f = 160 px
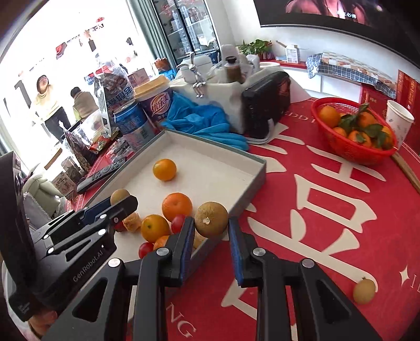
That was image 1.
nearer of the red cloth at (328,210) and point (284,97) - the red cloth at (328,210)
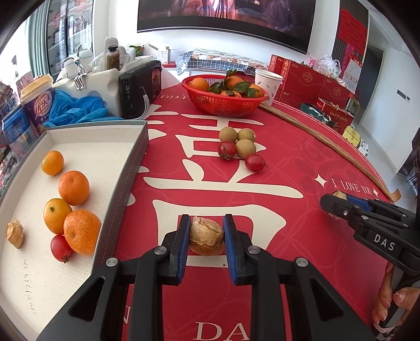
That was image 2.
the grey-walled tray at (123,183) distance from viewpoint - 128 mm
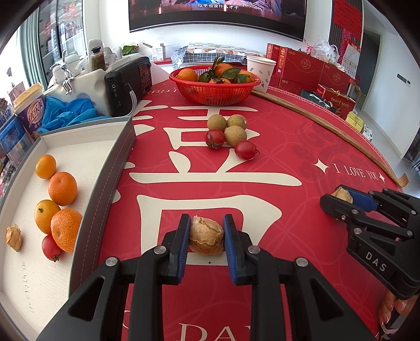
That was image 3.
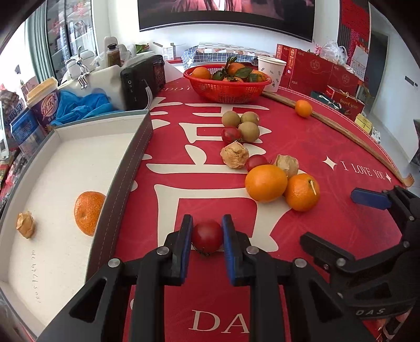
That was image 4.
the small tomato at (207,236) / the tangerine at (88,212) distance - 90 mm
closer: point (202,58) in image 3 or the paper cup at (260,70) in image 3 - the paper cup at (260,70) in image 3
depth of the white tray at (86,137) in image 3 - 184 mm
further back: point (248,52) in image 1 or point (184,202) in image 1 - point (248,52) in image 1
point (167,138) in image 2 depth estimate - 219 mm
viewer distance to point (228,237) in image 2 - 92 mm
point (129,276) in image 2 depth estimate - 64 mm
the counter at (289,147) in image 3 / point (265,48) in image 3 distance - 1804 mm
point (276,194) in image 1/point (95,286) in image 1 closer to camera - point (95,286) in image 1
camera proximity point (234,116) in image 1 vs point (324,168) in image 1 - point (324,168) in image 1
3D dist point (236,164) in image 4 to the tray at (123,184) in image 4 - 108 mm
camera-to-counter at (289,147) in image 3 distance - 195 mm
